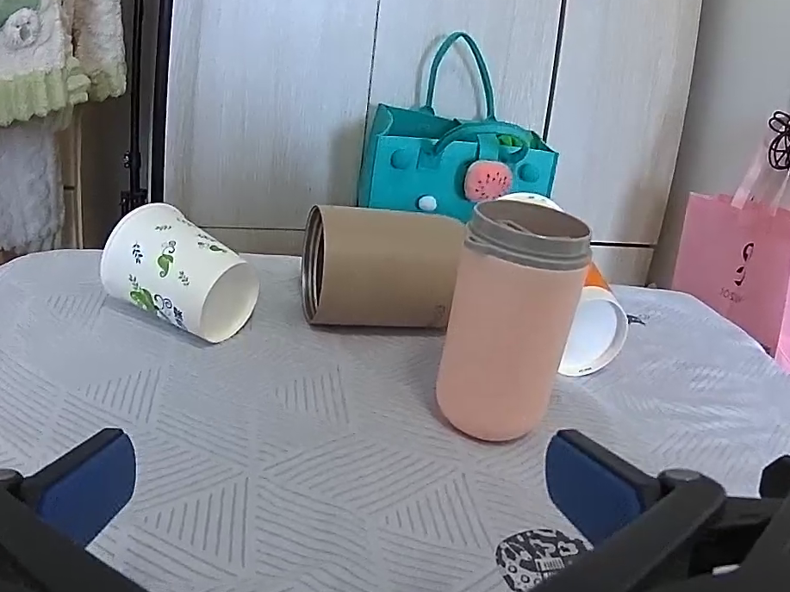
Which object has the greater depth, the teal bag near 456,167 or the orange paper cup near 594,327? The teal bag.
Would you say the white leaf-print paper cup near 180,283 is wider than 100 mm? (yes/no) No
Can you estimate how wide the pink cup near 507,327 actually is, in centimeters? Looks like 5.9 cm.
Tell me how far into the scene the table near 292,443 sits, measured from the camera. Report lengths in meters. It's roughly 0.300 m from the lens.
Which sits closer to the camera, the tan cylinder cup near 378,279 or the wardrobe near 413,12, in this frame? It looks like the tan cylinder cup is nearer.
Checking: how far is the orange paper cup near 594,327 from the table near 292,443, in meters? Roughly 0.203 m.
